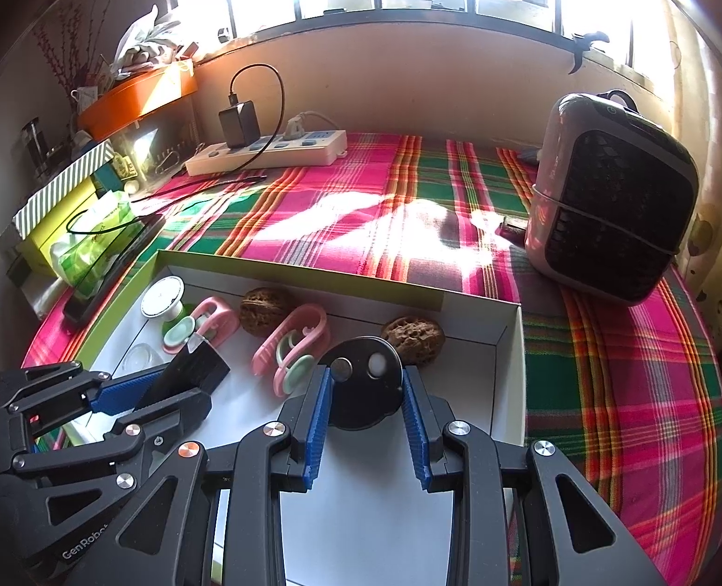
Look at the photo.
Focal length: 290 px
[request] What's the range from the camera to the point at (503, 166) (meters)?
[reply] roughly 0.309 meters
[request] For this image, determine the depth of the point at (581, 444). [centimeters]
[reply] roughly 9.9 centimeters
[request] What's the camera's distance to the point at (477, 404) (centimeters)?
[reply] roughly 12.2 centimeters
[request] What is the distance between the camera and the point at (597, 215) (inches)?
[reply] roughly 4.7 inches
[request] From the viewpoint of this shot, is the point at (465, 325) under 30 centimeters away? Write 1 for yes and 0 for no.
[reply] 1
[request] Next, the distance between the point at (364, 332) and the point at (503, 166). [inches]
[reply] roughly 11.9 inches
